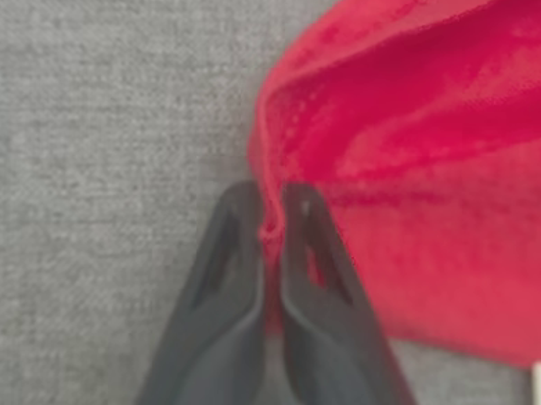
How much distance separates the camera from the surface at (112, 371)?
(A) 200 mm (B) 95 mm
(B) 95 mm
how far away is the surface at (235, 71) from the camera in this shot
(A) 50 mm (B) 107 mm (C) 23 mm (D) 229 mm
(B) 107 mm
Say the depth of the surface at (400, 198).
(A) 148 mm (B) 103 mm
(B) 103 mm
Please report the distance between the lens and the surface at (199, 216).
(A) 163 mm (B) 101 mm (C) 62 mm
(B) 101 mm
